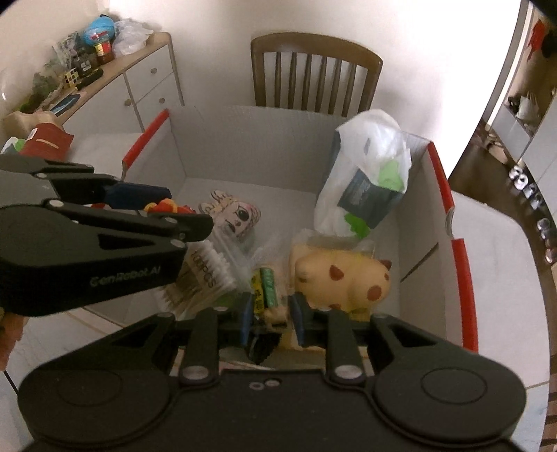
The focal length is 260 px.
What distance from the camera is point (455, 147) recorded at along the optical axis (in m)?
0.900

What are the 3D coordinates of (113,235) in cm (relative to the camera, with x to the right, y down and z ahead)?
(-6.1, 0.0, 8.5)

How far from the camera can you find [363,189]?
19.4 cm

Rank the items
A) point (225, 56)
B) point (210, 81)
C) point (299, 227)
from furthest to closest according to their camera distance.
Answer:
point (210, 81), point (225, 56), point (299, 227)

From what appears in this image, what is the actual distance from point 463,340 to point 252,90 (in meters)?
1.059

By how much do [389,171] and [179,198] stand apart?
0.238 metres

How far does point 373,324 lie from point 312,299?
0.090 meters

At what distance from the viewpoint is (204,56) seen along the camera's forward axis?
80.8 cm

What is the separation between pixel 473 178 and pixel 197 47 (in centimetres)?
194.2

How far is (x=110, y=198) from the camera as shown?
0.468 feet

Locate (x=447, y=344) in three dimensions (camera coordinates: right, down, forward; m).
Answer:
(0.053, 0.033, 0.061)

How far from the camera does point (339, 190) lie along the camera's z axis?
0.203 meters

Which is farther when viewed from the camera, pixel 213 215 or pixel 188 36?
pixel 188 36

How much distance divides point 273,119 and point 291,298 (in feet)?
0.584

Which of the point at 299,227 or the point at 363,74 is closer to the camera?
the point at 299,227

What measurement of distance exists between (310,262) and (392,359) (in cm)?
12.0

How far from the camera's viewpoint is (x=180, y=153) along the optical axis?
0.283 m

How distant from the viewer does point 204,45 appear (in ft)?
2.521

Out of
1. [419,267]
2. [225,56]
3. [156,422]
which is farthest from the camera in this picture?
[225,56]

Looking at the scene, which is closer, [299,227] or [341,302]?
[341,302]

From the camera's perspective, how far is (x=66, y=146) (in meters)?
0.353

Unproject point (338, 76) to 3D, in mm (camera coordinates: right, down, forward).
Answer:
(231, -570, 773)

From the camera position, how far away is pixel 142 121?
759 mm
